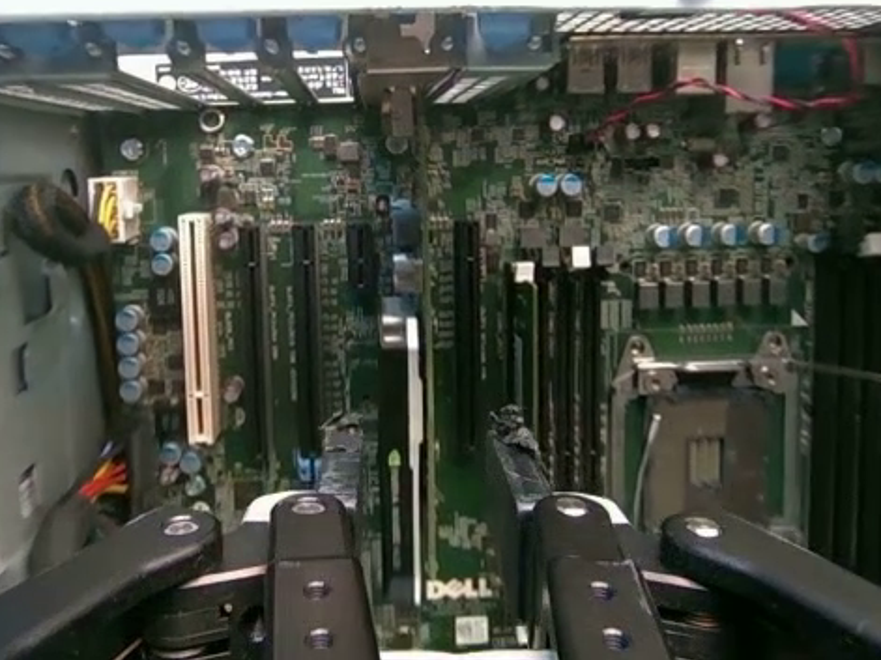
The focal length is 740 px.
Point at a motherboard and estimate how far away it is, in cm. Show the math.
Pixel: (577, 253)
Edges: (121, 383), (836, 314)
Apparent size = √((836 − 121)² + (383 − 314)²) = 718 px
Real size ≈ 28.1 cm
Distance from the camera = focal length × real size ÷ apparent size = 740 × 28.1 ÷ 718 = 29.0 cm
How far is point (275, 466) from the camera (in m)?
0.289
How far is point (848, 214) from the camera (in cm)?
28.9
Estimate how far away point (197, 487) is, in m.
0.288
